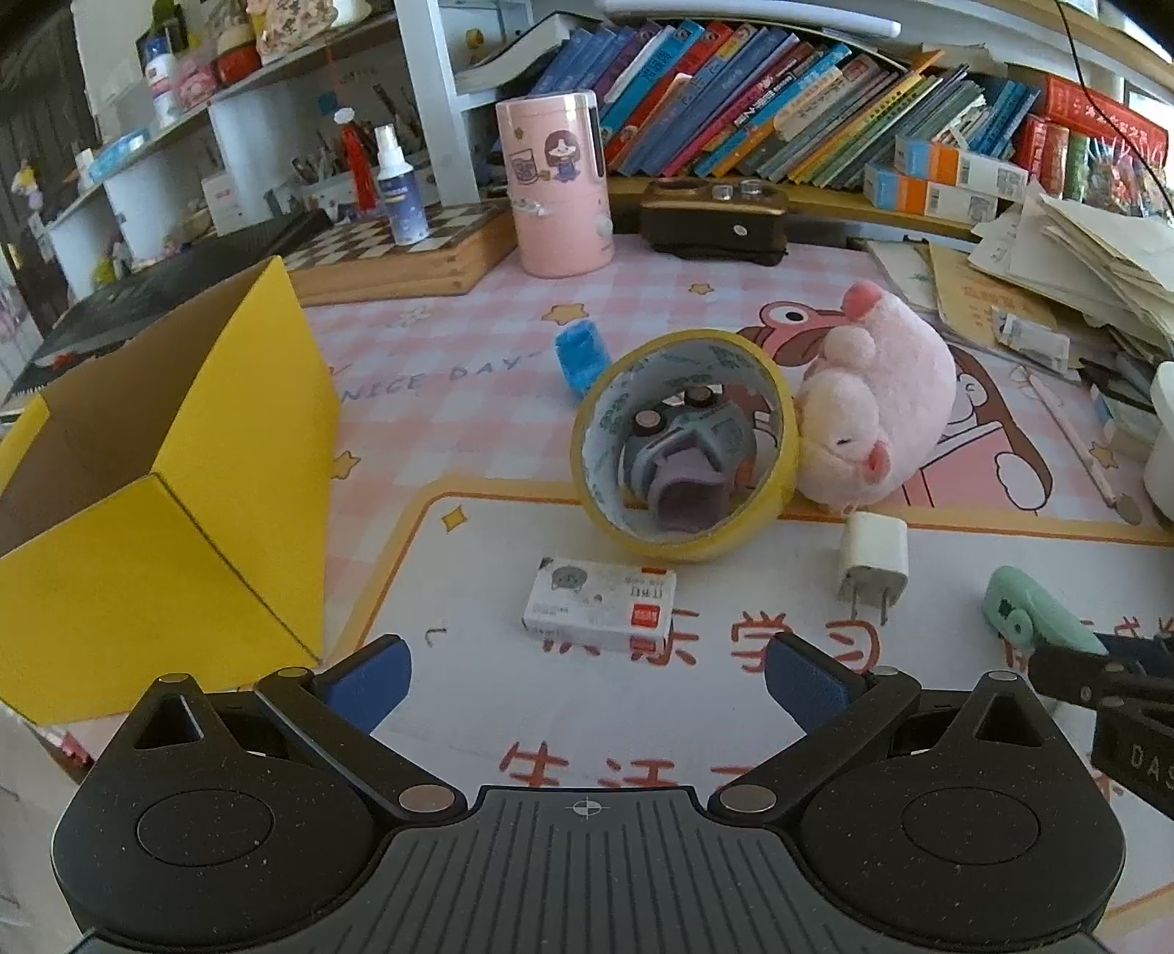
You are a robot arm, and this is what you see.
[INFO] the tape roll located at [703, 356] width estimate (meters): 0.086
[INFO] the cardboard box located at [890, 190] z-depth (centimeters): 42.3
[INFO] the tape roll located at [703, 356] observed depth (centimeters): 21.2
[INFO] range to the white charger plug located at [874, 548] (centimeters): 19.2
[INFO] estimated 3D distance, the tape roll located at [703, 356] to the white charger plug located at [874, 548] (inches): 4.0
